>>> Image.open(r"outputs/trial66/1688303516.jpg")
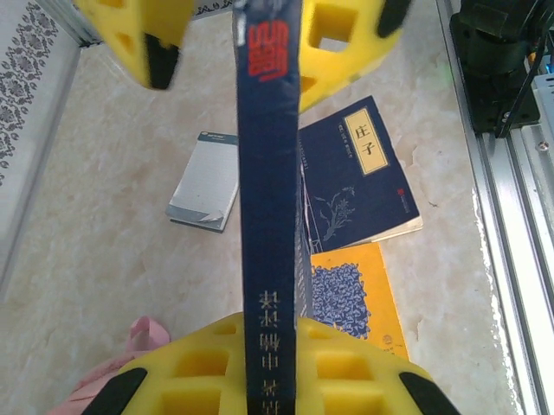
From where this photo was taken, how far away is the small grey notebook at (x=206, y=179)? Roughly 50.1 cm
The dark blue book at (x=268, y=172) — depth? Roughly 5.1 cm
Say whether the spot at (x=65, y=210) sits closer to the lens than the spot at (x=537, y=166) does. No
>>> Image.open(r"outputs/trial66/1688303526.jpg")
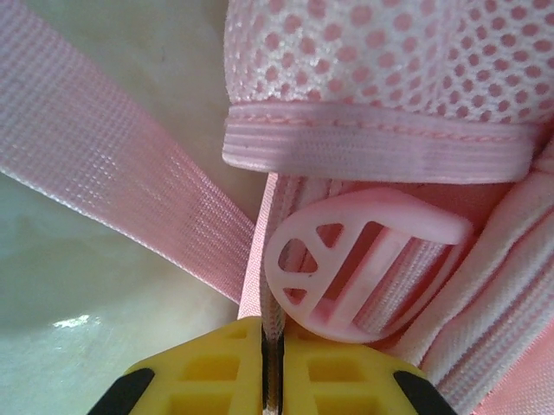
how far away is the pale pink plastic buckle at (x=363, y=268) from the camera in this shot Roughly 6.4 cm
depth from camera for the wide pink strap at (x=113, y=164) Roughly 8.0 cm
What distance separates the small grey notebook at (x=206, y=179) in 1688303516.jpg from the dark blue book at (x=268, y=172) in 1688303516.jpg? Roughly 46.1 cm
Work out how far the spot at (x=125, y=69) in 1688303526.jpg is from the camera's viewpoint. Roughly 7.5 cm
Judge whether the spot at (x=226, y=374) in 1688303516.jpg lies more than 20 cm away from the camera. No
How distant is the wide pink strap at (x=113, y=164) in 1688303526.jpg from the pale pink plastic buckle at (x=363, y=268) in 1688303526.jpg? Roughly 6.1 cm
